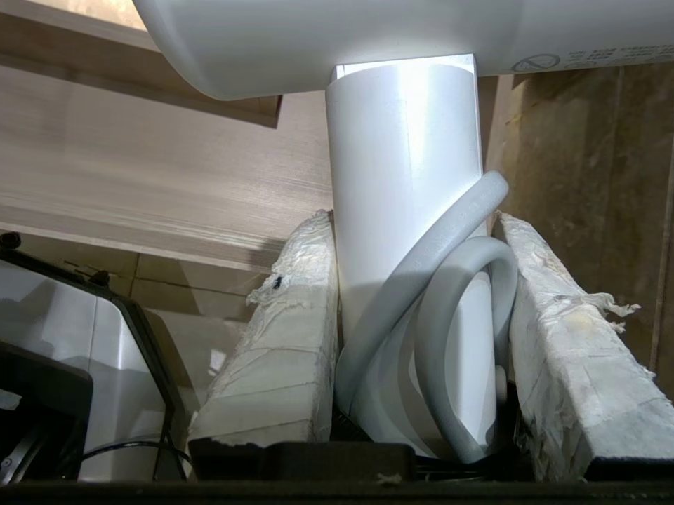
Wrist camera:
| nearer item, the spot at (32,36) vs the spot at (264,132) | spot at (32,36) |
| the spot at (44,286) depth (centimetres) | 56 |
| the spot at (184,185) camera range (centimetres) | 57 |
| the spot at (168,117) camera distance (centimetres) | 57 |
